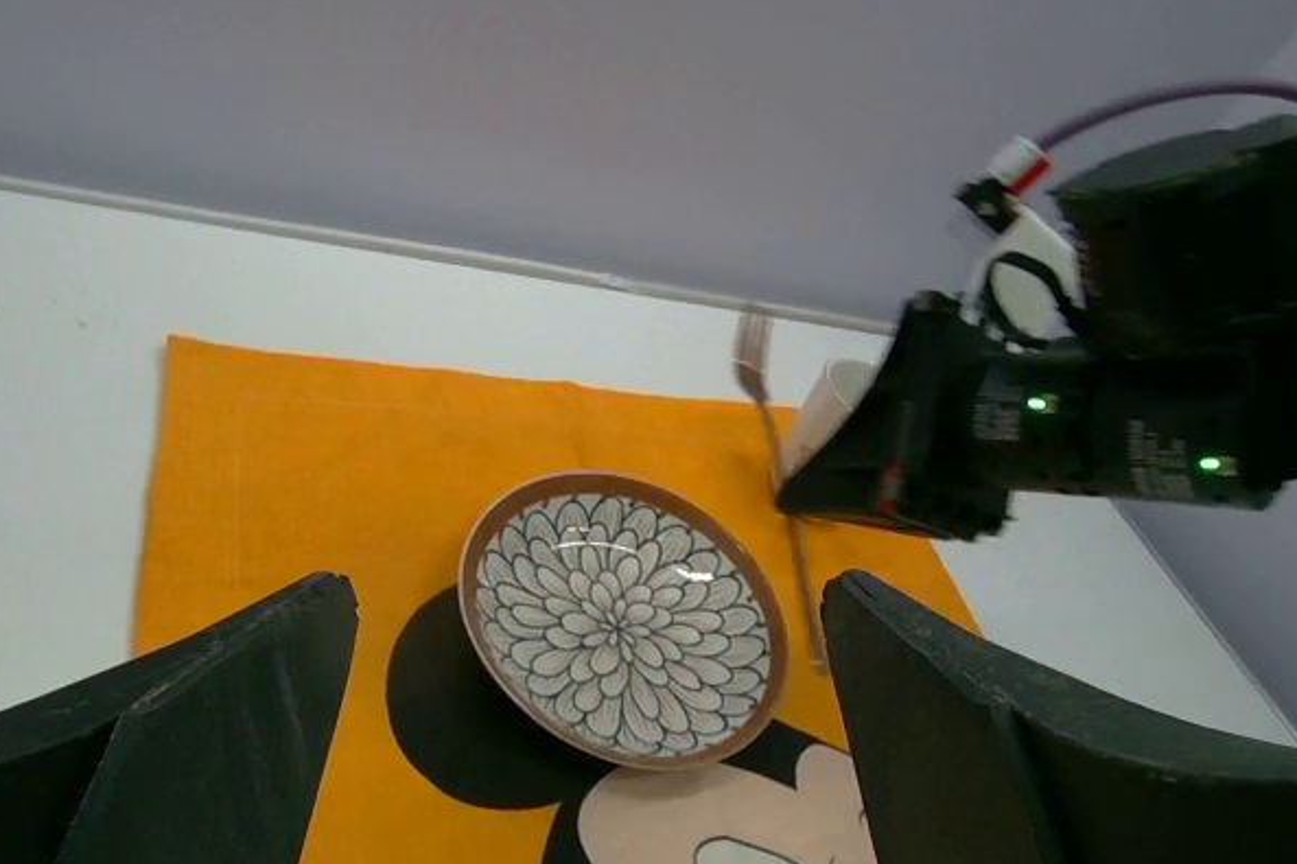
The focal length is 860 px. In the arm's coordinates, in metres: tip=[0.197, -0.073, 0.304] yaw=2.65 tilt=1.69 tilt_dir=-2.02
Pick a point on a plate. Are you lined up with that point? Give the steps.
Plate: pixel (620, 613)
Going straight down, the gripper lands: below the image
Offset right in the image ≈ 0.108 m
Offset up in the image ≈ 0.235 m
Image right, in the arm's axes = (cos(yaw), sin(yaw)) = (cos(2.65), sin(2.65)) = (-0.882, 0.472)
Image up, in the arm's axes = (-sin(yaw), cos(yaw)) = (-0.472, -0.882)
Move = offset right × image right + offset up × image up = 0.108 × (-0.882, 0.472) + 0.235 × (-0.472, -0.882) = (-0.206, -0.156) m
New position = tip + move = (0.197, -0.073) + (-0.206, -0.156) = (-0.009, -0.229) m
Length of the move = √((-0.206)² + (-0.156)²) = 0.258 m
Lined up (within 0.02 m)? 0.258 ≥ 0.02, so no
